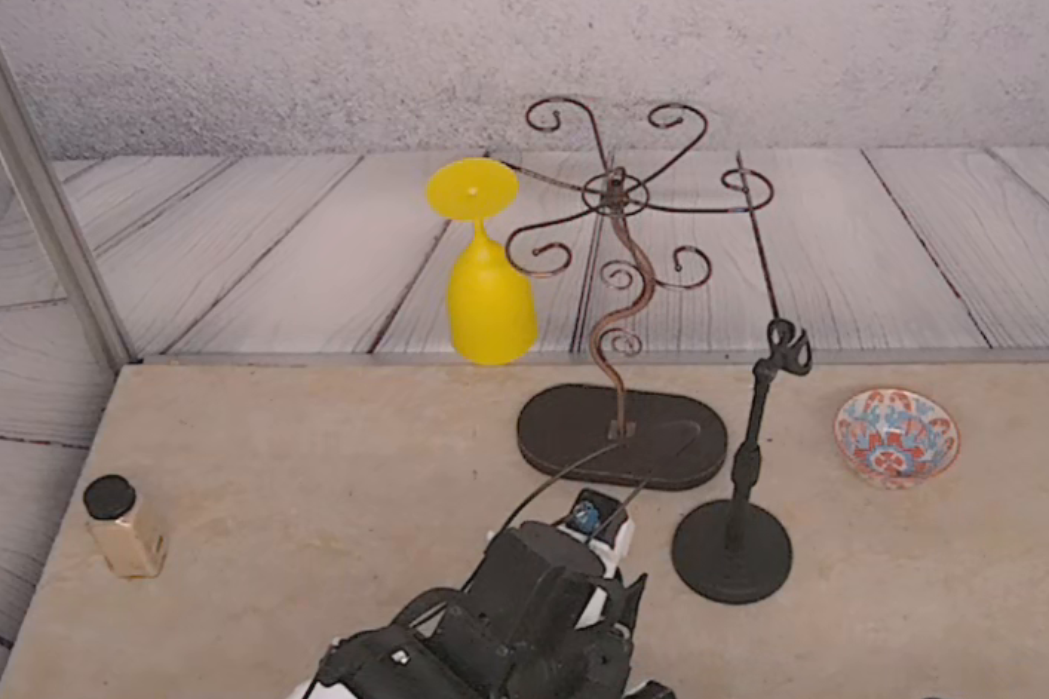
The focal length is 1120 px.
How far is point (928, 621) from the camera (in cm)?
102.8
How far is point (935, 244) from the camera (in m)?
1.172
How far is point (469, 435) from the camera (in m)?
1.167
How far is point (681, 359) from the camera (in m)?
1.268
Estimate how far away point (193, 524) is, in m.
1.106
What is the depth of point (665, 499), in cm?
111.1
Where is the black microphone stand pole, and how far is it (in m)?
(788, 349), 0.911 m
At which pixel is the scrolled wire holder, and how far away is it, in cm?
(537, 245), 86.1 cm
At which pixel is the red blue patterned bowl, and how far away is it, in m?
(896, 438), 1.140 m
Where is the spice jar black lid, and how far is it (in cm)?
(109, 497), 99.7 cm
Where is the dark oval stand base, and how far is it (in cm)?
(552, 402), 118.7 cm
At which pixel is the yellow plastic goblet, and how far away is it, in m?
(493, 309), 0.981 m
